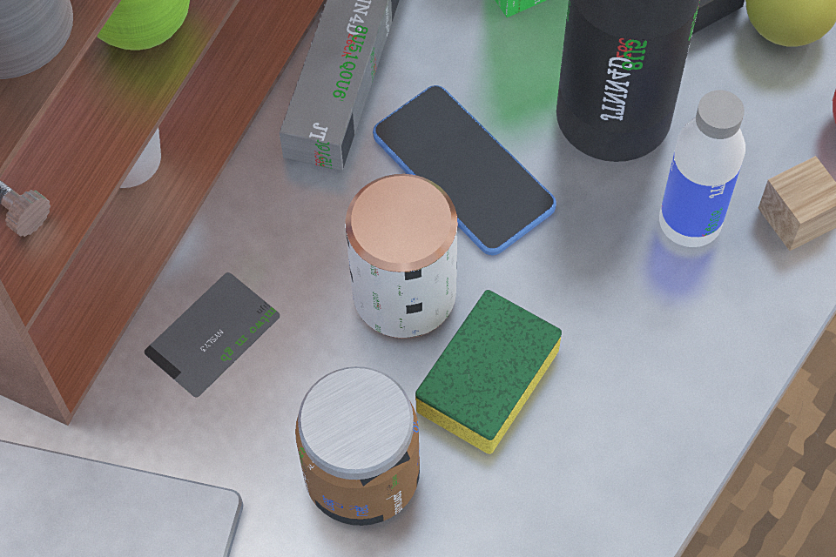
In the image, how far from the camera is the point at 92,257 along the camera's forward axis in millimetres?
1187

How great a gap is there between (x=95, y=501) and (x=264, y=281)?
201 millimetres

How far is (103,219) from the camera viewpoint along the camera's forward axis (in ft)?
3.942

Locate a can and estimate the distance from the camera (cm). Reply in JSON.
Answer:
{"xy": [402, 254], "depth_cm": 106.8}

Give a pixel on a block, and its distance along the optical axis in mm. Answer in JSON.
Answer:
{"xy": [800, 203], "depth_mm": 1161}

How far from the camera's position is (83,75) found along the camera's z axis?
3.585 feet

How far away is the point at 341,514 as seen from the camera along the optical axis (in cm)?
107.9

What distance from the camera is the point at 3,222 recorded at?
1.042 m

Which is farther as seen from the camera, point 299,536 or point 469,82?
point 469,82

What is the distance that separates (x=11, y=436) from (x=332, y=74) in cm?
35.0

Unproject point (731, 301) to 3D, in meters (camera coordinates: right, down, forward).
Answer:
(0.223, 0.016, 1.172)

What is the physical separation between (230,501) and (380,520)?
0.331 ft

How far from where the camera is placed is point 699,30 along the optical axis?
127.8 centimetres

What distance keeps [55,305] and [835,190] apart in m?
0.561

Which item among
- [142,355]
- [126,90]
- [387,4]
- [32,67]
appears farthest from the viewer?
[387,4]

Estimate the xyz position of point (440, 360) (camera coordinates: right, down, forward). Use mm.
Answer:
(15, 56, 1118)

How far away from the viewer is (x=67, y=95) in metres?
1.086

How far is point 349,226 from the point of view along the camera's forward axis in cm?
107.9

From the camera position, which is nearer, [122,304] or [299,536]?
[299,536]
